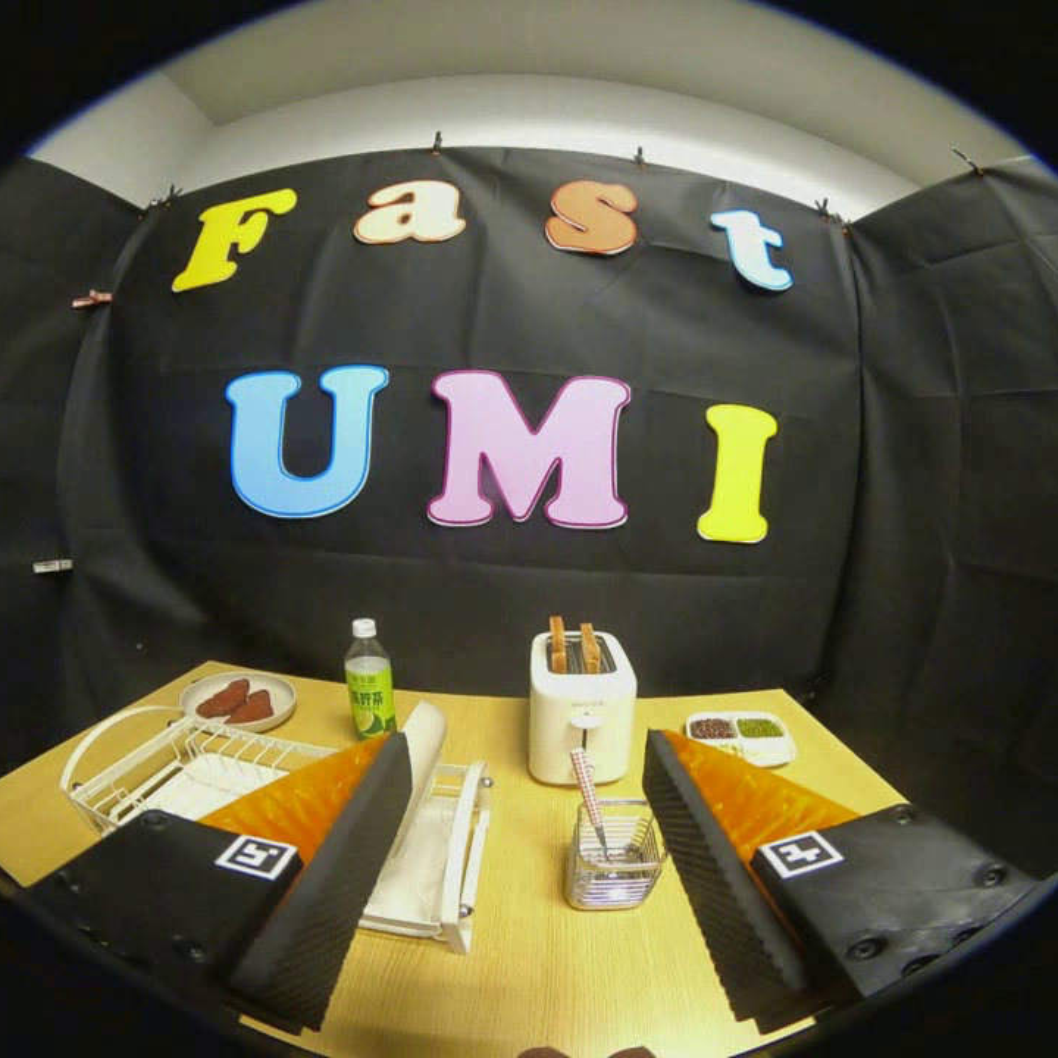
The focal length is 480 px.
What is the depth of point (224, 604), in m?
0.788
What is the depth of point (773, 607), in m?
0.896
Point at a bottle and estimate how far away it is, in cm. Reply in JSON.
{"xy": [371, 666], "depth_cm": 54.4}
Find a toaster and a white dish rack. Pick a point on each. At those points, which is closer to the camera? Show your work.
Toaster: pixel (579, 700), depth ≈ 48.5 cm
White dish rack: pixel (202, 761), depth ≈ 43.8 cm
Compare the depths: 43.8 < 48.5
Closer to the camera: white dish rack
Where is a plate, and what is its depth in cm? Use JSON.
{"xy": [202, 688], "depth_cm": 61.9}
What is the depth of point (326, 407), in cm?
73.7
